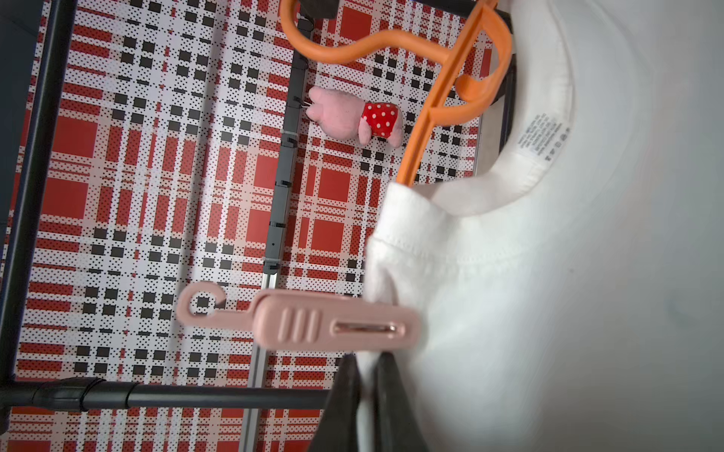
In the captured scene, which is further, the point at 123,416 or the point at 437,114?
the point at 123,416

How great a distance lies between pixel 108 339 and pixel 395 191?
0.717m

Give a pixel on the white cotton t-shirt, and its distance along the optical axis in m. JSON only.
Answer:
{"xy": [548, 274], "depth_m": 0.089}

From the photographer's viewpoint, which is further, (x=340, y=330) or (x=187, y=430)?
(x=187, y=430)

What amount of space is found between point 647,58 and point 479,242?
0.324 feet

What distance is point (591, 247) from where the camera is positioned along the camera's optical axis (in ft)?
0.293

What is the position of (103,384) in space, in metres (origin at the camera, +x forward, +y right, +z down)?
(0.302, -0.313, 0.180)

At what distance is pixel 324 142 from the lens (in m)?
0.600

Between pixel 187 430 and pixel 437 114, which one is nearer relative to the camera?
pixel 437 114

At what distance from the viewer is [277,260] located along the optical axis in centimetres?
53.8

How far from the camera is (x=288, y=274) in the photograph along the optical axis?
1.916 ft

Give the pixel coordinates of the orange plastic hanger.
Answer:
[438,98]

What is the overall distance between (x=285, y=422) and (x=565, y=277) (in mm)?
691

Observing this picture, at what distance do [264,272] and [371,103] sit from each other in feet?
1.303

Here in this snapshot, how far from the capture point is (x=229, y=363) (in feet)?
1.829

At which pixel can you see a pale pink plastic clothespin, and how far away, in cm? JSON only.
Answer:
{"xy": [298, 324], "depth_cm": 7.1}

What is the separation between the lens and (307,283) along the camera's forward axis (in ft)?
1.950

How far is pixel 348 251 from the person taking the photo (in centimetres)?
61.8

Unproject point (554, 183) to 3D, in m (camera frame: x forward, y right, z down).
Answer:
(0.092, 0.068, -0.014)

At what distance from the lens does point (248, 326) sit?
0.071 m
